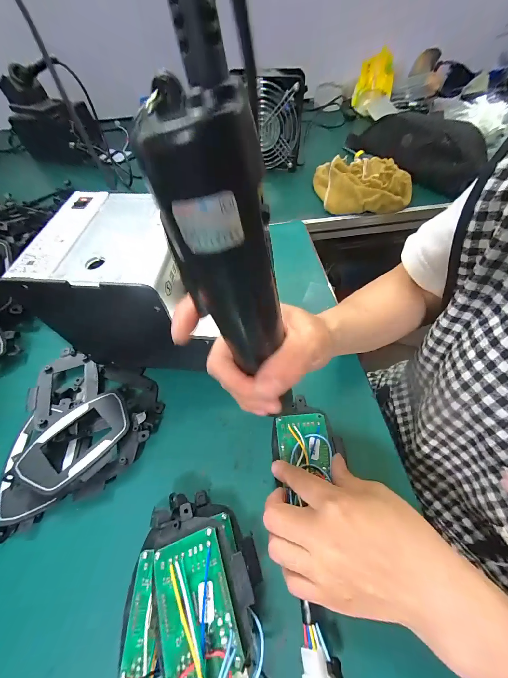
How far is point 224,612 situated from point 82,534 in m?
0.14

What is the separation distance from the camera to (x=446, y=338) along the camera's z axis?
0.24 m

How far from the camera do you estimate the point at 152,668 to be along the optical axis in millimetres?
160

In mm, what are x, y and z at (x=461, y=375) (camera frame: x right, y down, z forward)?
(176, 31, 214)

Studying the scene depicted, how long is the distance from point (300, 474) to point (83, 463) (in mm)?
196

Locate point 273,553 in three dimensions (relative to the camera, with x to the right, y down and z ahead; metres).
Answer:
(0.013, 0.150, 0.176)

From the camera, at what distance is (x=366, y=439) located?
249 millimetres

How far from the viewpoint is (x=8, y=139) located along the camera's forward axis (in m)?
0.70

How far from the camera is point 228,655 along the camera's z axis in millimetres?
154

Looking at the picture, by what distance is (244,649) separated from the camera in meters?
0.16

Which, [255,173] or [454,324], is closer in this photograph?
[454,324]

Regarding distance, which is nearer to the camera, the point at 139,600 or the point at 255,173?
the point at 139,600

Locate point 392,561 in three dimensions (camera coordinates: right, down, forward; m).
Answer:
(0.083, 0.133, 0.151)

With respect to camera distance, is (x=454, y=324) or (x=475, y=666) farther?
(x=454, y=324)

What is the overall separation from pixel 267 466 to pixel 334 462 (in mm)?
64

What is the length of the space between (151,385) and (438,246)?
326 mm

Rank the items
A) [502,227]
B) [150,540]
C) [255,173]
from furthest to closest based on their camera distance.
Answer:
[255,173] > [150,540] > [502,227]

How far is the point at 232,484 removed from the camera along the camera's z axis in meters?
0.24

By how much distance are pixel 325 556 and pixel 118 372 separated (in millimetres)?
268

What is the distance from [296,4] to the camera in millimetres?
643

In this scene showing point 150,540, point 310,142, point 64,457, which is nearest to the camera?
point 150,540

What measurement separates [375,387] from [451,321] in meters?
0.25

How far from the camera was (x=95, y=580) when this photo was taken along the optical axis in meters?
0.21
